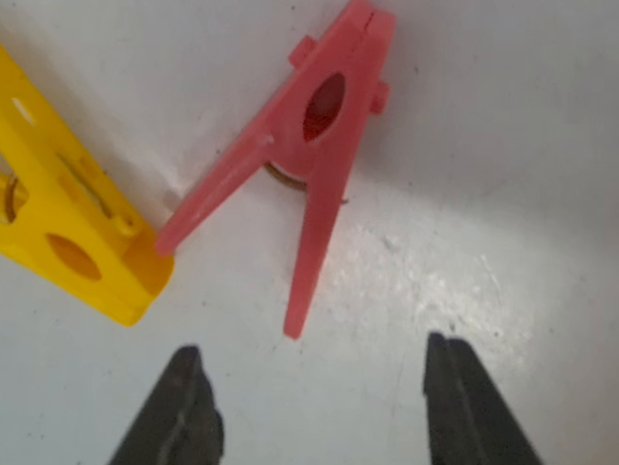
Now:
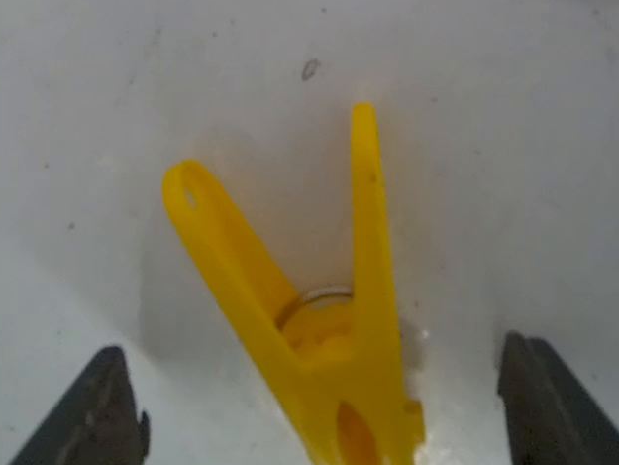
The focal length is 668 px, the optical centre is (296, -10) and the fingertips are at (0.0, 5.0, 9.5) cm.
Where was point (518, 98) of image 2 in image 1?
out of view
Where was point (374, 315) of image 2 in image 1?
[22, 171]
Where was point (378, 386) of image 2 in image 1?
[57, 210]
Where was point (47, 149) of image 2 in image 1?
out of view
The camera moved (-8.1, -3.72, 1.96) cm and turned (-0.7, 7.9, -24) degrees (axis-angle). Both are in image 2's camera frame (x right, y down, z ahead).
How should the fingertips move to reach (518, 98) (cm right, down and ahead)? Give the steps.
Same point in image 1: out of view, so can't triangulate
Depth by eye ≈ 9.0 cm
Right of the camera = (x − centre x) × depth / focal length = (518 − 296) × 9.0 / 668 = 3.0 cm
Down from the camera = (y − centre y) × depth / focal length = (98 − (-10)) × 9.0 / 668 = 1.5 cm
Offset = (right, down, depth) − fingertips = (3.0, 1.5, 9.0) − (0.0, 5.0, 9.5) = (3.0, -3.5, -0.5) cm
Is that point where the fingertips would close? no
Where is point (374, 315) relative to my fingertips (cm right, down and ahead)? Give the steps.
Same point in image 1: (22, 171)
Lens distortion: small
Corrected for the turn = (22, 171) rotated by (0.7, -7.9, 24) degrees = (-143, 20)
Shift in x = -143 − 374 = -517 px
Pixels from centre = -143 − 296 = -439 px
Depth = (focal length × move right − pixels from centre × move ahead) / shift = (668 × (-8.1) − (-439) × 1.96) / (-517) = (-5410.8 − (-860.44)) / (-517) = -4550.36 / (-517) = 8.8 cm
Right of the camera ≈ 1.0 cm
Down from the camera ≈ 4.0 cm
Offset = (right, down, depth) − fingertips = (1.0, 4.0, 8.8) − (0.0, 5.0, 9.5) = (1.0, -1.0, -0.7) cm
Is that point where the fingertips would close? maybe
